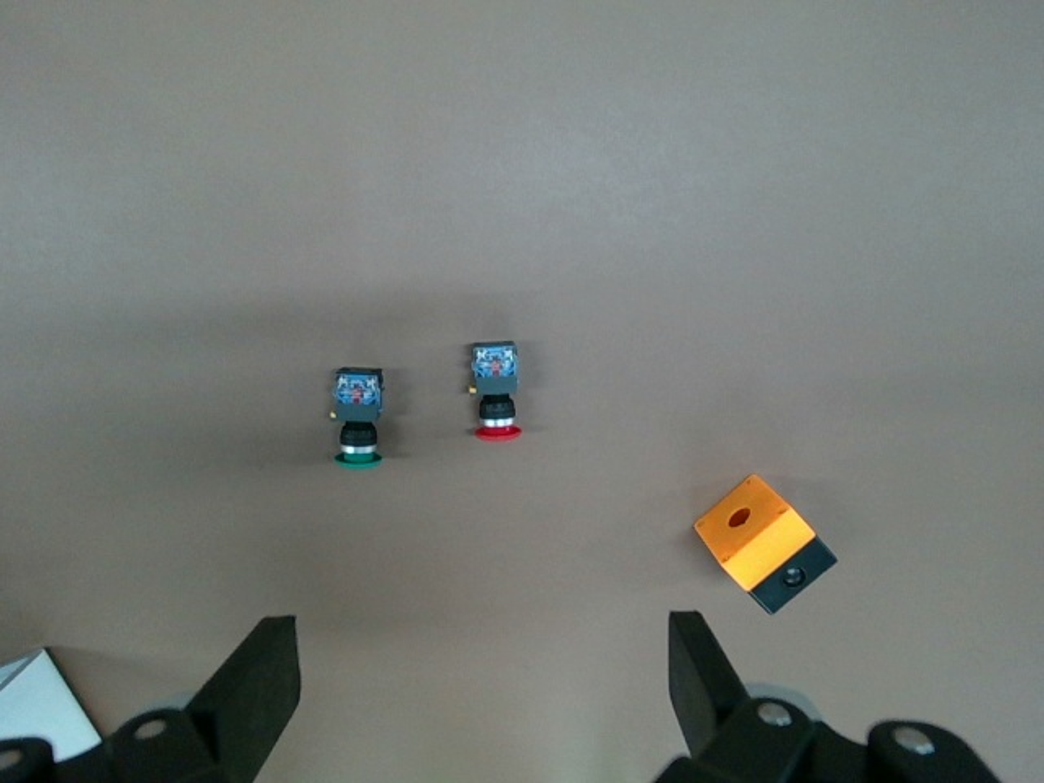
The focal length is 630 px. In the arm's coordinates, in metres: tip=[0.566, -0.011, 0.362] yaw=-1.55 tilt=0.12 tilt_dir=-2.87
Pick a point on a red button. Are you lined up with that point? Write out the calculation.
Red button: at (493, 400)
Spot straight below the gripper: (494, 370)
Offset right in the image ≈ -0.001 m
Offset up in the image ≈ -0.025 m
Image right, in the arm's axes = (cos(yaw), sin(yaw)) = (cos(-1.55), sin(-1.55)) = (0.021, -1.000)
Image up, in the arm's axes = (-sin(yaw), cos(yaw)) = (1.000, 0.021)
Move = offset right × image right + offset up × image up = -0.001 × (0.021, -1.000) + (-0.025) × (1.000, 0.021) = (-0.025, 0.000) m
Goal = tip + move = (0.566, -0.011) + (-0.025, 0.000) = (0.541, -0.011) m
Length of the move = √((-0.025)² + 0.000²) = 0.025 m
Lined up (within 0.02 m)? 0.025 ≥ 0.02, so no
